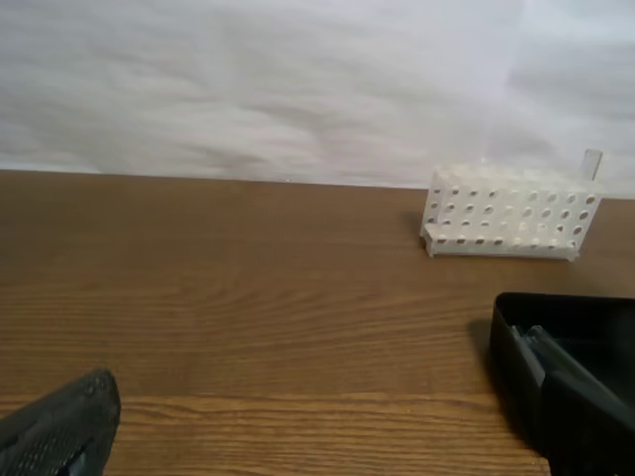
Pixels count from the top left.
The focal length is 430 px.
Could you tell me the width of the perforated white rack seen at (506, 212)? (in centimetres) 9.8 centimetres
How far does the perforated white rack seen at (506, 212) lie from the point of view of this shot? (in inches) 18.4 inches
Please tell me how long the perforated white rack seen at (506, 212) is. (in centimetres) 18.4 centimetres
